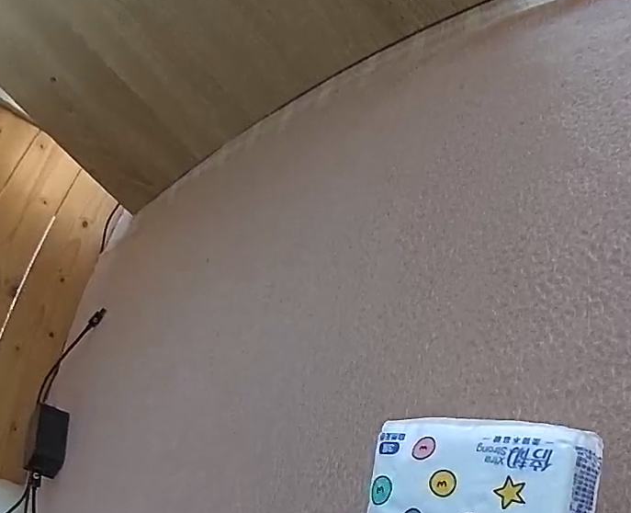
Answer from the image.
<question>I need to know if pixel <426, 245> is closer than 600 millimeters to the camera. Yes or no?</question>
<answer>yes</answer>
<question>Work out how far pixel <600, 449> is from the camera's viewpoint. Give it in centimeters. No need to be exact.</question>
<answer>Roughly 11 centimeters from the viewpoint.</answer>
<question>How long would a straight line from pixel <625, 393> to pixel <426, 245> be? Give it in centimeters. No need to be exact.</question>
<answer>Approximately 13 centimeters.</answer>
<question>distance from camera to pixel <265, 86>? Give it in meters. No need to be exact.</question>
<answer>Pixel <265, 86> sits about 0.53 meters away.</answer>
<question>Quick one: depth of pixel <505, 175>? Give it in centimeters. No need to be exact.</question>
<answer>26 centimeters.</answer>
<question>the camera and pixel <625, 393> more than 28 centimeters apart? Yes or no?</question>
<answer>no</answer>
